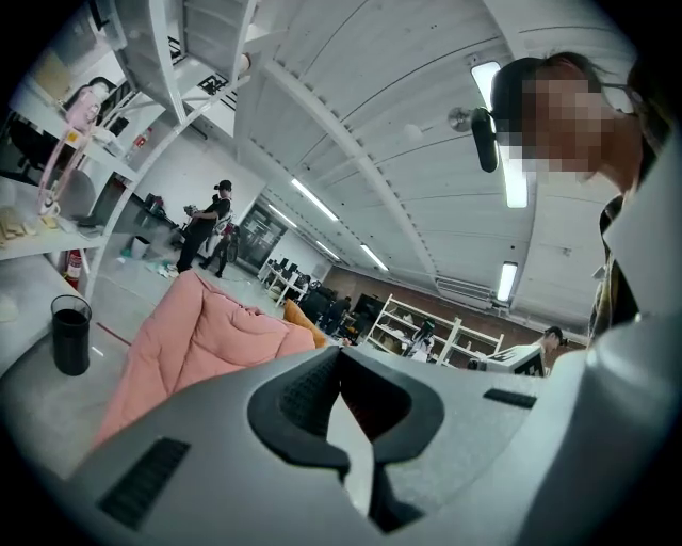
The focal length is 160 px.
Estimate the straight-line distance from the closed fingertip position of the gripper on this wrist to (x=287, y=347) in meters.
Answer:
0.68

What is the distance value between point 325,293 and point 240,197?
3444 millimetres

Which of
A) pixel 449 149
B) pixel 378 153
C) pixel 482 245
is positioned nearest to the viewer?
pixel 449 149

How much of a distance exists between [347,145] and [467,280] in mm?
3737

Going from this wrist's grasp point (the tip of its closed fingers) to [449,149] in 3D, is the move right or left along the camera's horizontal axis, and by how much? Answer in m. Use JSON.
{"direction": "right", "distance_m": 1.128}

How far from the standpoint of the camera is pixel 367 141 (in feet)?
5.70

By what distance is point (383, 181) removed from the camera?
2.20 m

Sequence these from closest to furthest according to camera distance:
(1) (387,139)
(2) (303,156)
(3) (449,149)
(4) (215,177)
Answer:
(3) (449,149), (1) (387,139), (2) (303,156), (4) (215,177)

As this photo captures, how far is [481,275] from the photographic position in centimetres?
273.2

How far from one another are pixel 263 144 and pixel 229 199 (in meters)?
1.77

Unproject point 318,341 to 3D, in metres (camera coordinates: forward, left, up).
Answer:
(0.896, 0.131, -0.423)

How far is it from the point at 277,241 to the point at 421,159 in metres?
4.20

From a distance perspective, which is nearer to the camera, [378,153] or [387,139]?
[387,139]

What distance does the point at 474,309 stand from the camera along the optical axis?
3292mm

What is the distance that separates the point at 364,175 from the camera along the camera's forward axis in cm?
211.1

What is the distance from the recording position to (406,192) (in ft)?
7.23

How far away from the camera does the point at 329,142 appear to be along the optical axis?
203.1 centimetres

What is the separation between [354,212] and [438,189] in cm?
201.4

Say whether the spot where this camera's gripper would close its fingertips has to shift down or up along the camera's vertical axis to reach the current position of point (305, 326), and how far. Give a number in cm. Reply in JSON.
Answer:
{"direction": "down", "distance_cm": 29.3}

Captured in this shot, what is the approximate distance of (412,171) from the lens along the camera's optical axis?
1.79m

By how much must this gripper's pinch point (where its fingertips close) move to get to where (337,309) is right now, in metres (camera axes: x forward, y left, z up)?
(4.432, 0.099, -1.091)

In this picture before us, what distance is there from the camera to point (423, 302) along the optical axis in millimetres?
4196

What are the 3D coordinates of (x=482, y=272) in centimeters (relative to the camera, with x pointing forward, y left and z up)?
(262.8, -285.4, -4.9)

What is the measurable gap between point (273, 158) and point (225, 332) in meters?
3.90

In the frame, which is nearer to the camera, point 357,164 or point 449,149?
point 449,149

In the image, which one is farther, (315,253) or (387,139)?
(315,253)

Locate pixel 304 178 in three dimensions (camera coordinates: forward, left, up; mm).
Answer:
(3322, 821, 2078)
